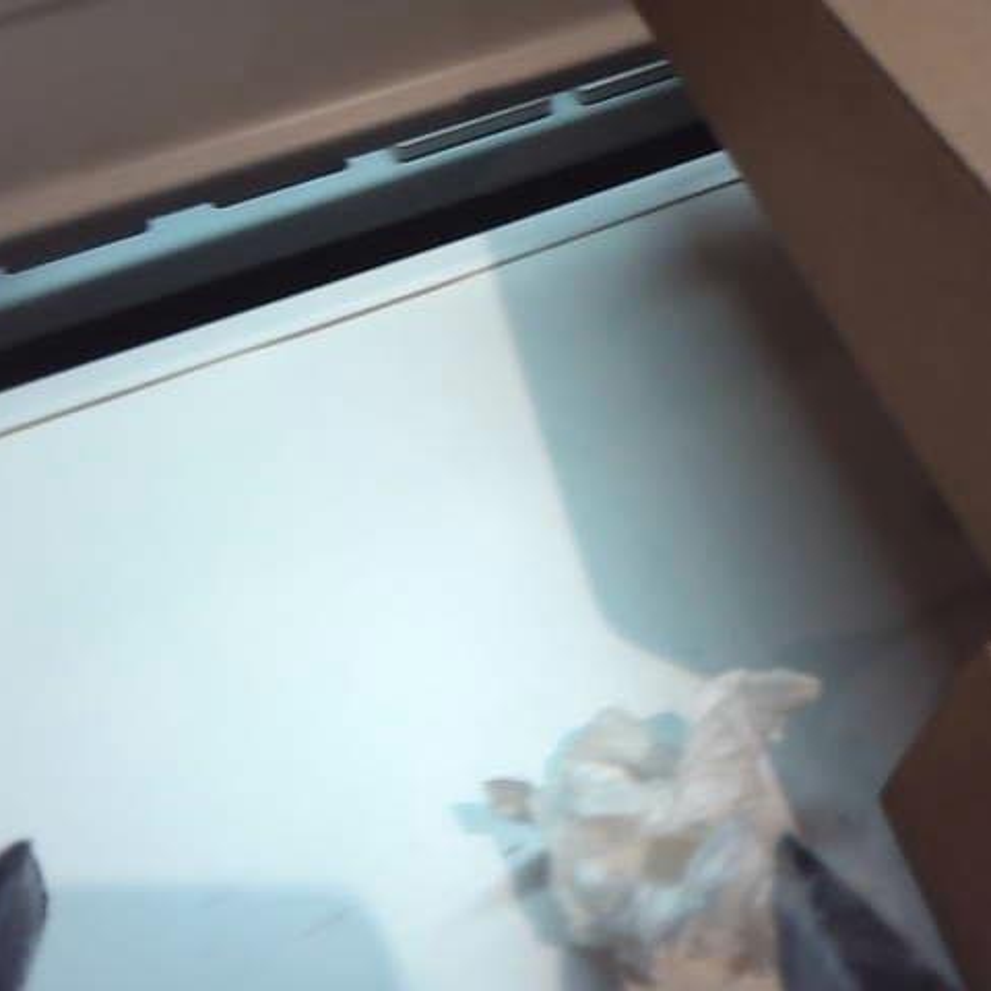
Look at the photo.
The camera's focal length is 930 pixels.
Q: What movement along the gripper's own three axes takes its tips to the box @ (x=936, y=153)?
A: 60mm to the right, then 61mm up, then 50mm forward
